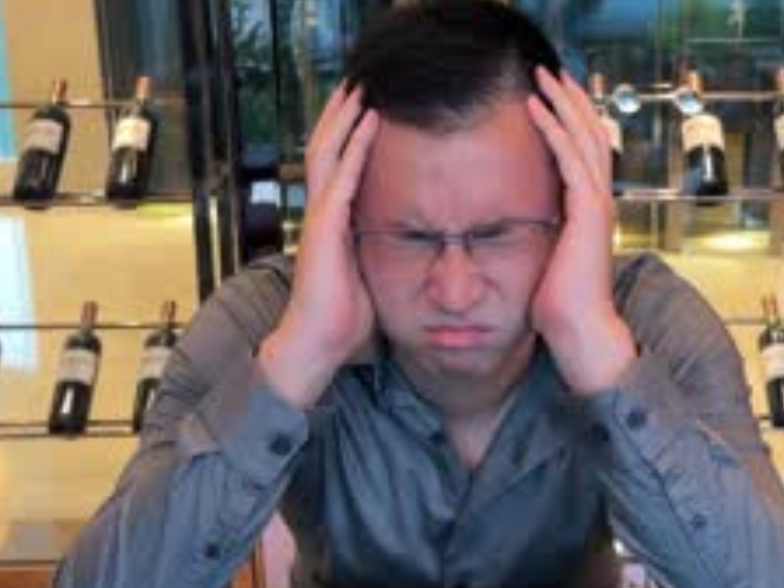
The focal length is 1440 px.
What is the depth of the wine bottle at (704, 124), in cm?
266.6
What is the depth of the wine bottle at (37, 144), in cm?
262.1
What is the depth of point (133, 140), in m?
2.639
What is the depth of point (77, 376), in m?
2.781
